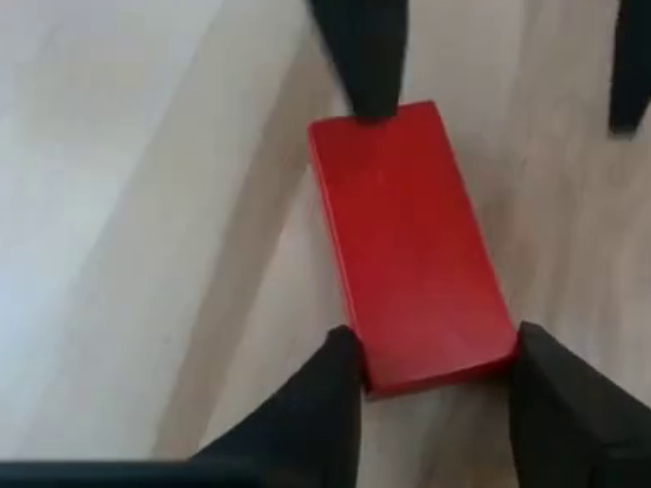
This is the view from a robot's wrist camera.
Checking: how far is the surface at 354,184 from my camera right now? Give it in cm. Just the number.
11.3
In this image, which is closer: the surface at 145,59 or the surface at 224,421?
surface at 224,421
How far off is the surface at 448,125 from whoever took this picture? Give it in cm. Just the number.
13.0
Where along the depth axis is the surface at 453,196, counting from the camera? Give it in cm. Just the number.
10.9
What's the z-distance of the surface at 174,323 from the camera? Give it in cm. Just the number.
11.9
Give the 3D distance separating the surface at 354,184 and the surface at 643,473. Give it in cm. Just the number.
7.6
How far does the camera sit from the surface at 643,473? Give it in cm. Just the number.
4.9
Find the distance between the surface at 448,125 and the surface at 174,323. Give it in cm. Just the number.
7.8
